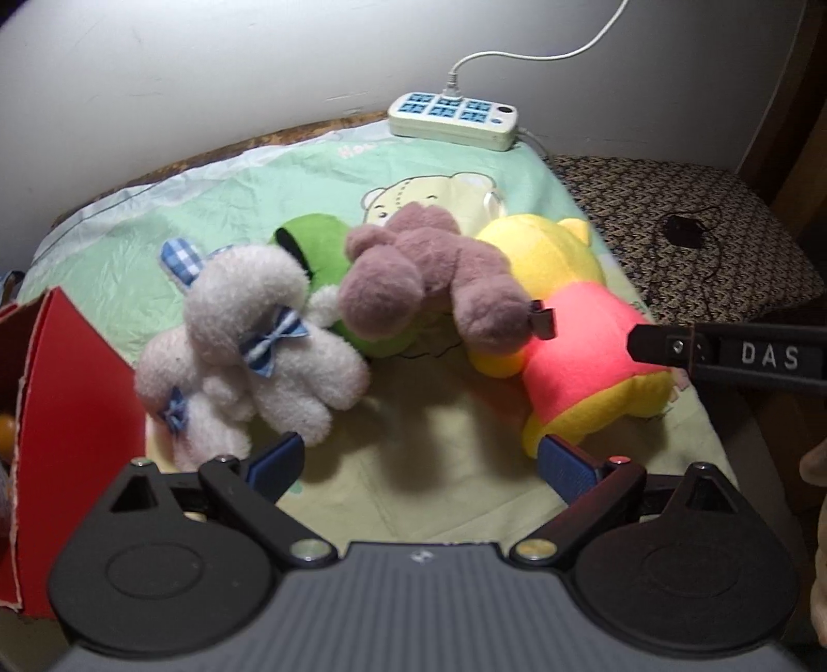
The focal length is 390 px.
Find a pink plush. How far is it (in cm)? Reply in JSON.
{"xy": [400, 283], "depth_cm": 16.8}
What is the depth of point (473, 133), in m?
0.437
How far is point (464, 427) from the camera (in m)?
0.261
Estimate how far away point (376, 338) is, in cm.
18.1
